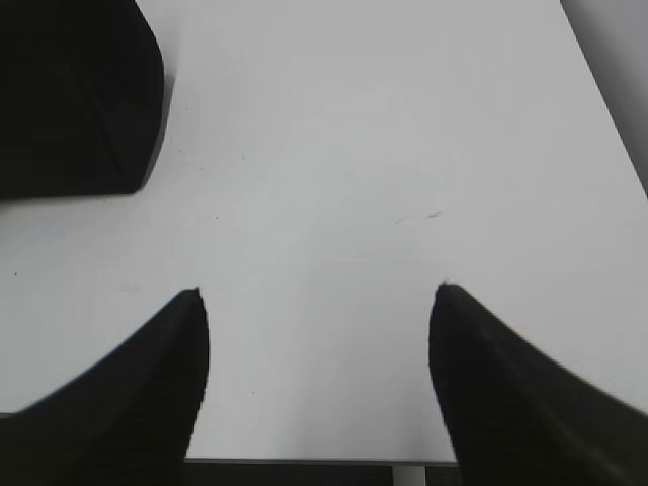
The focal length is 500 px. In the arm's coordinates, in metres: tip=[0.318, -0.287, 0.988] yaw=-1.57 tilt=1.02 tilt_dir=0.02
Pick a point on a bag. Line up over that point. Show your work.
Bag: at (71, 101)
Where the gripper would land: (325, 466)
Offset right in the picture ≈ -0.152 m
Offset up in the picture ≈ 0.190 m
Picture right, in the arm's axes = (cos(yaw), sin(yaw)) = (cos(-1.57), sin(-1.57)) = (0.001, -1.000)
Picture up, in the arm's axes = (-sin(yaw), cos(yaw)) = (1.000, 0.001)
Move = offset right × picture right + offset up × picture up = -0.152 × (0.001, -1.000) + 0.190 × (1.000, 0.001) = (0.190, 0.152) m
Target = tip + move = (0.318, -0.287) + (0.190, 0.152) = (0.508, -0.135) m
Length of the move = √(0.190² + 0.152²) = 0.243 m
Lined up before the move (within 0.02 m)? 0.243 ≥ 0.02, so no
